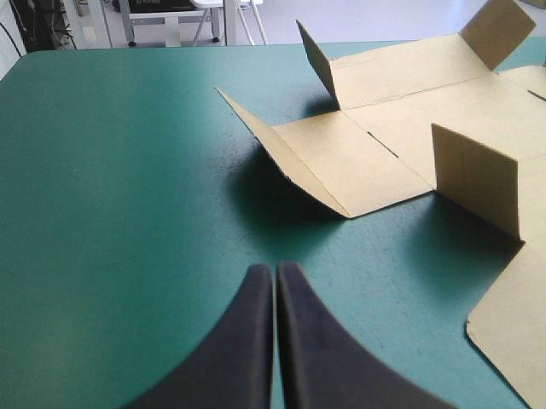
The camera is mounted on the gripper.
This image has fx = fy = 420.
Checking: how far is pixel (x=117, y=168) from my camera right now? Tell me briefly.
Roughly 46.1 centimeters from the viewpoint.
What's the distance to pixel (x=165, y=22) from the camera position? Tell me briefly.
About 288.8 centimeters.
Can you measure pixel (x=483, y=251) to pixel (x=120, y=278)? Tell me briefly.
Just about 31.1 centimeters.
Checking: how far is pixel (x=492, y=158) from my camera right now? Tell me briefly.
About 34.8 centimeters from the camera.
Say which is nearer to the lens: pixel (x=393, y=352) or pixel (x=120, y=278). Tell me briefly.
Pixel (x=393, y=352), it seems.
